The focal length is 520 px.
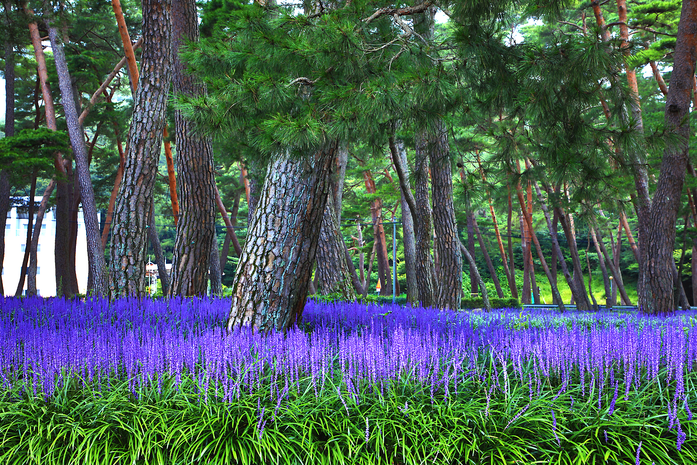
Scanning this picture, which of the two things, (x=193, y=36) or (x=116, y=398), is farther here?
(x=193, y=36)

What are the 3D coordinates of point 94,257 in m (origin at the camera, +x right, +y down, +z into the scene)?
(-5.69, 0.56, 11.70)

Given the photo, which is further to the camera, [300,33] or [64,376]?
[300,33]

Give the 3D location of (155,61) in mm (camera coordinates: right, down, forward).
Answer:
(-2816, -2496, 7629)

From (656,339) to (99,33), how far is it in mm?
19630

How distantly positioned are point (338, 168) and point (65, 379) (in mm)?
7623

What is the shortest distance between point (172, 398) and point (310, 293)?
1063 cm

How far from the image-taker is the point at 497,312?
7707 mm

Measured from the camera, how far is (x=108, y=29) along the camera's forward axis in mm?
17250

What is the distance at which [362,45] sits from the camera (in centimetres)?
409

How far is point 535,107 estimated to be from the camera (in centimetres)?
469

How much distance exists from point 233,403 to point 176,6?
6.90 m

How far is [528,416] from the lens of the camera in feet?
9.29

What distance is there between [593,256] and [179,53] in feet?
112

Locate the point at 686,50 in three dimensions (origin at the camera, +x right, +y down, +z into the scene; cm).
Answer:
(504, -272, 778)

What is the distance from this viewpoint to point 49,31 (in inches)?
539

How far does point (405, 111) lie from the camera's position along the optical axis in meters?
4.08

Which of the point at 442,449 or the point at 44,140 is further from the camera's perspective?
the point at 44,140

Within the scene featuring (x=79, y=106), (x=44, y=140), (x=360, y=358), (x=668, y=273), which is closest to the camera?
(x=360, y=358)

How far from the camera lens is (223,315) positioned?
5.55 meters

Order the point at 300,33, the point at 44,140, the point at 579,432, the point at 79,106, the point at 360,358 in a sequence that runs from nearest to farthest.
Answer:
the point at 579,432
the point at 360,358
the point at 300,33
the point at 44,140
the point at 79,106

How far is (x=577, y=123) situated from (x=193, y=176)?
537 centimetres

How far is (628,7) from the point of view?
16984 mm
